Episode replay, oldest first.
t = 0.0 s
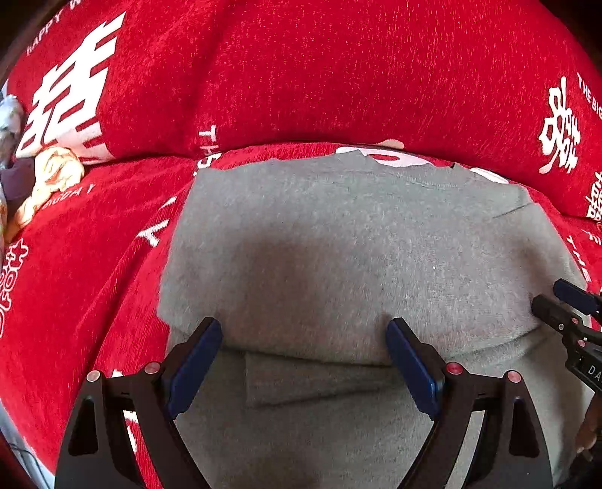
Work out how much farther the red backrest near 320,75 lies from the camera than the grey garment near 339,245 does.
4.2 centimetres
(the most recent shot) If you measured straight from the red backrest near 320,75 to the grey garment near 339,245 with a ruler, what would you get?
19.4 centimetres
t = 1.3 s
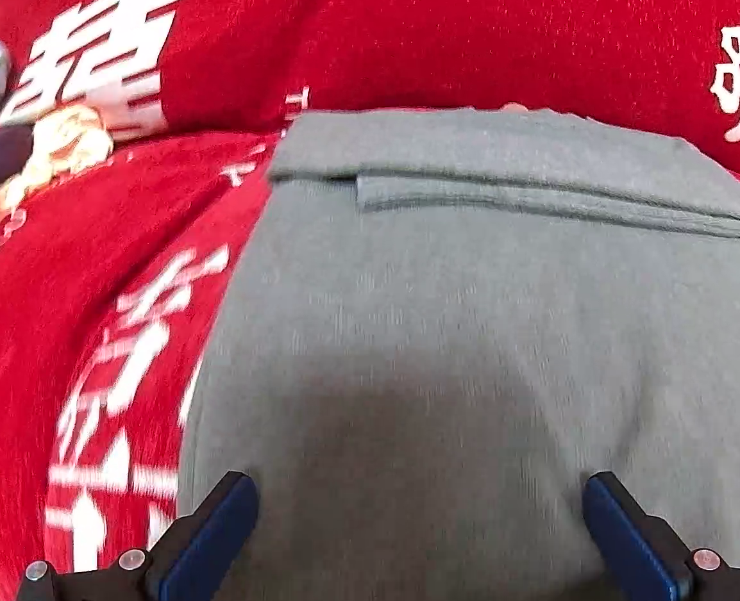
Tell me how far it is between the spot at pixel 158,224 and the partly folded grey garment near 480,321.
24.9 centimetres
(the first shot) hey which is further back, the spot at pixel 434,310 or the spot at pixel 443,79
the spot at pixel 443,79
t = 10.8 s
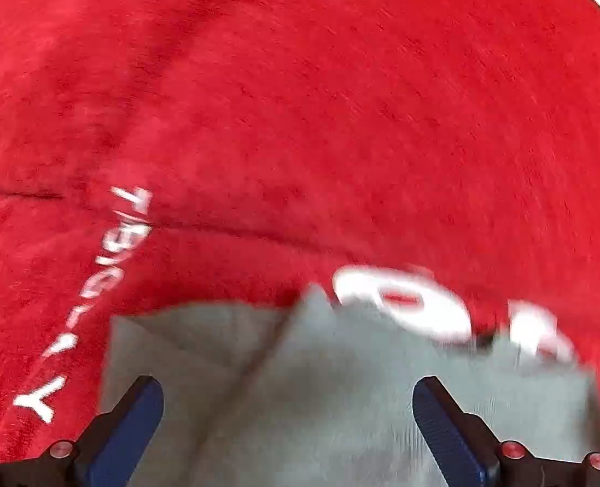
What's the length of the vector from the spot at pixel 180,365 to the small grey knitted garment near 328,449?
8.9 centimetres
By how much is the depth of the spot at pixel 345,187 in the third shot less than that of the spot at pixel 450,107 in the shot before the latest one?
20.6 centimetres
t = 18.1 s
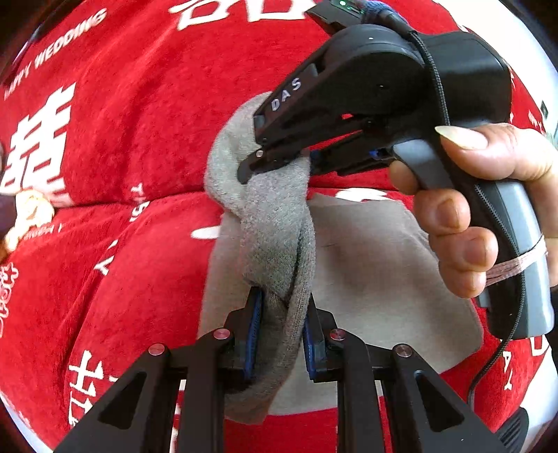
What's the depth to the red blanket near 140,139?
27.2 centimetres
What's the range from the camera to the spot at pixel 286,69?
23.8 centimetres
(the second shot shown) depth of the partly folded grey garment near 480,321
14.3 centimetres
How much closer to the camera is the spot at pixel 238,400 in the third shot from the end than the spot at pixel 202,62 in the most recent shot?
9.4 centimetres
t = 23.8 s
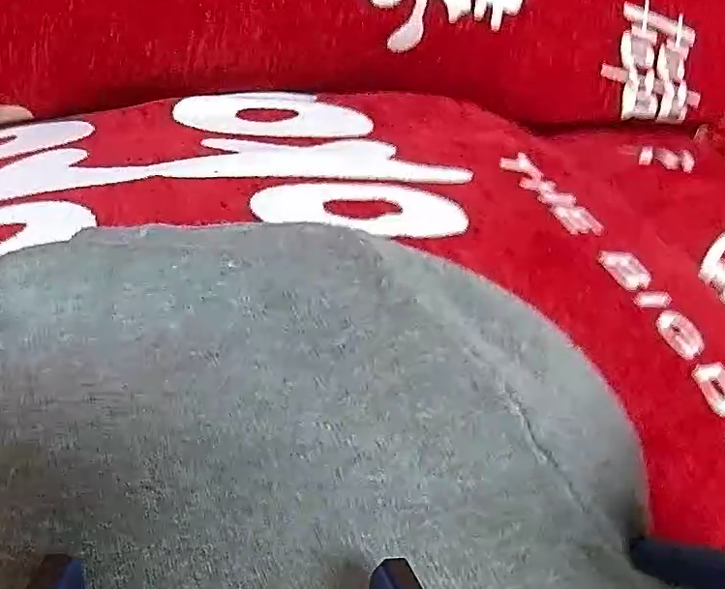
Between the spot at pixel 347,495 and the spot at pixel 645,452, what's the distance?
17.3 centimetres
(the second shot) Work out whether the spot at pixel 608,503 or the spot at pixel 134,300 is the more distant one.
the spot at pixel 134,300
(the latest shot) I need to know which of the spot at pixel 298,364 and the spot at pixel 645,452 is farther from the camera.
the spot at pixel 645,452
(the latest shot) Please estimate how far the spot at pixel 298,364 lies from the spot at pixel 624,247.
30.8 centimetres
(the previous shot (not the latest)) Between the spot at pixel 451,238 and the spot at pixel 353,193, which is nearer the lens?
the spot at pixel 451,238
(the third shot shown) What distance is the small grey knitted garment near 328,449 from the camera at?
14.7 centimetres
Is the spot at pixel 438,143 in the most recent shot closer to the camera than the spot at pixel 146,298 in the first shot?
no
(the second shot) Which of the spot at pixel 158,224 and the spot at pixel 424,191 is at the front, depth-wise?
the spot at pixel 424,191
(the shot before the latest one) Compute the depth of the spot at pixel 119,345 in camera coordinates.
16.2 centimetres
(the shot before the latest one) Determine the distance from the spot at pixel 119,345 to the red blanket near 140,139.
30.4 centimetres
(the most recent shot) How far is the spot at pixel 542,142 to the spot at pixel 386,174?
25.2 centimetres
